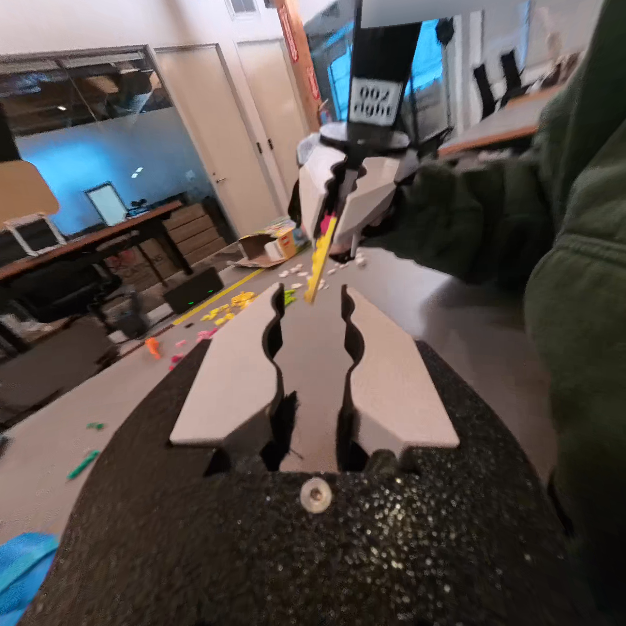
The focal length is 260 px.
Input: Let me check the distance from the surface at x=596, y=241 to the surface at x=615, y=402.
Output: From the surface at x=596, y=241 to the surface at x=615, y=402 it is 7.5 cm.
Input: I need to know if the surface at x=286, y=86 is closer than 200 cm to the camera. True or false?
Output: False
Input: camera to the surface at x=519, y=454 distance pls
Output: The range from the camera to the surface at x=519, y=454 is 6.0 cm.
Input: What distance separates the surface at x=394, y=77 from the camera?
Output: The z-distance from the camera to the surface at x=394, y=77 is 19.6 cm.
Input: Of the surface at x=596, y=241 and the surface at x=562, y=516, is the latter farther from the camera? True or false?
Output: True
